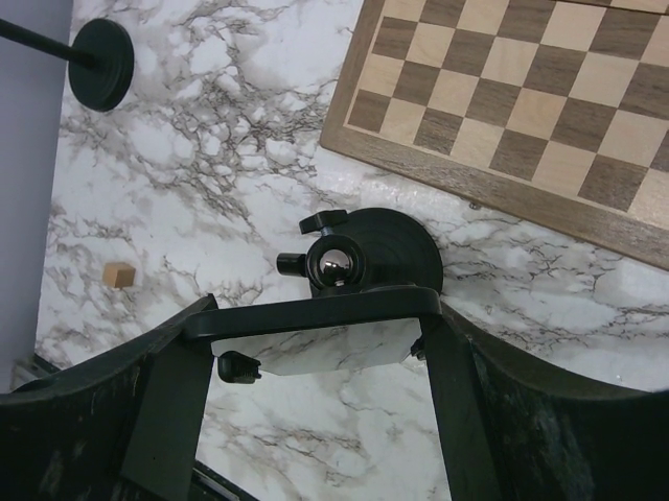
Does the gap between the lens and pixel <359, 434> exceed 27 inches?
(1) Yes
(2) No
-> 2
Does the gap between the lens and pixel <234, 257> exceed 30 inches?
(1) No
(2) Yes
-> 1
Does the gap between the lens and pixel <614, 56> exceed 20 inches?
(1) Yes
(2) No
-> 2
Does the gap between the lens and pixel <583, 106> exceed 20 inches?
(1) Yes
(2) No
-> 2
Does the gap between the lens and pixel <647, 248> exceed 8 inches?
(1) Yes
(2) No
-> 1
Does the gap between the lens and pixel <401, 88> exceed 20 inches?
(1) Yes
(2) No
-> 2
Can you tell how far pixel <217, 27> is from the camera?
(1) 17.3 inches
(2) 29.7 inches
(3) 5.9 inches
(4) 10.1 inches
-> 1
